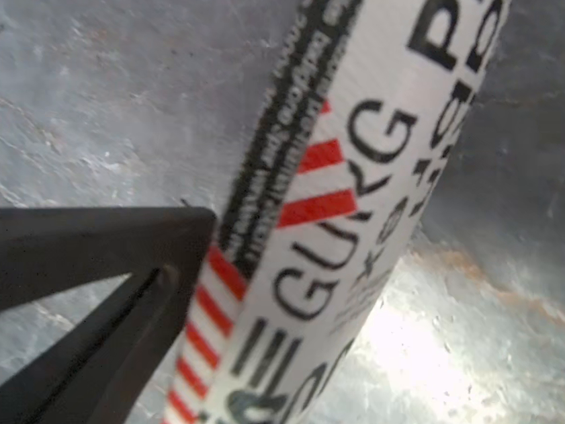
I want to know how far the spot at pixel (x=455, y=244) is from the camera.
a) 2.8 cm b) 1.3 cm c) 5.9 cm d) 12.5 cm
d

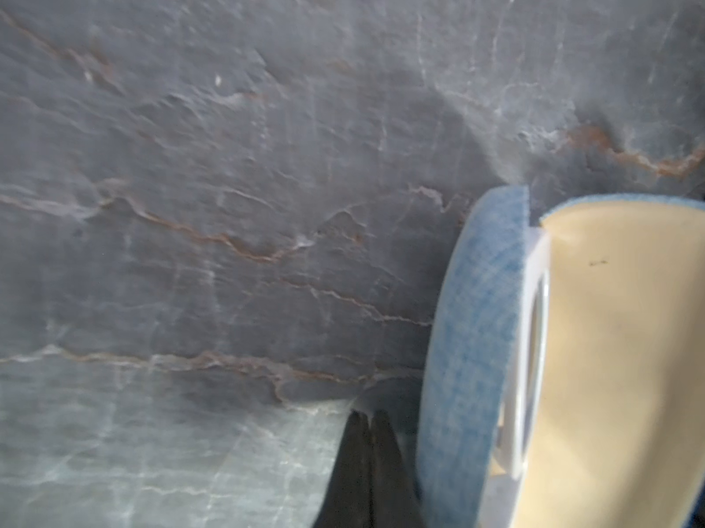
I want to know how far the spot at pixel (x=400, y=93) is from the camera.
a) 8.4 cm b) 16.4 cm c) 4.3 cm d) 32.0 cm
a

